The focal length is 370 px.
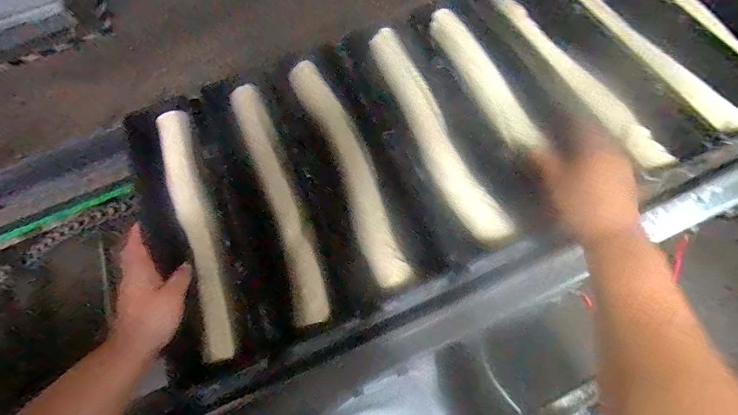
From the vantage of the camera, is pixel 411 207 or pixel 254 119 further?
pixel 254 119

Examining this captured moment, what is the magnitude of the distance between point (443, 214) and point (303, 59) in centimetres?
31.4

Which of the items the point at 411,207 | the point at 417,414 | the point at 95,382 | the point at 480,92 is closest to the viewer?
the point at 95,382

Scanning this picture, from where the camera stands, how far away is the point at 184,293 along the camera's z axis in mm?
405

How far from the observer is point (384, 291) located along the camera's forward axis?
41.8 centimetres

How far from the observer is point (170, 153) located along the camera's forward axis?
520 millimetres

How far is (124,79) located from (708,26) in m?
0.739

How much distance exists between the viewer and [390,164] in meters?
0.487

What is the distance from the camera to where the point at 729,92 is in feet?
1.767

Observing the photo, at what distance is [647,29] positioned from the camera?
1.882 feet

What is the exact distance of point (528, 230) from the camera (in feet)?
1.394

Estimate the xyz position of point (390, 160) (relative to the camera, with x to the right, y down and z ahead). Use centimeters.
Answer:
(2.8, -6.2, 49.0)

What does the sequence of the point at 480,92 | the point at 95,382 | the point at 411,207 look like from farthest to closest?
the point at 480,92, the point at 411,207, the point at 95,382

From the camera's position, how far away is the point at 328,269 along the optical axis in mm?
427

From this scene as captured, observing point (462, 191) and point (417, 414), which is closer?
point (462, 191)

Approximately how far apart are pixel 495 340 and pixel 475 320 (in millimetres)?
52

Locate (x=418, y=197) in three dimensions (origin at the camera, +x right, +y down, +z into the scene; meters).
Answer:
(0.062, -0.013, 0.463)

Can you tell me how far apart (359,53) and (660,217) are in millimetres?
464

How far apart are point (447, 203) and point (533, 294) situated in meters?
0.345

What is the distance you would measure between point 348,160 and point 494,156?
0.618 ft

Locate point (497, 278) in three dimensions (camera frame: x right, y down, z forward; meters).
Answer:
(0.153, 0.085, 0.443)

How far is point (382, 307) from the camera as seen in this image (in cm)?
41.8

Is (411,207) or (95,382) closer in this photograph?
(95,382)
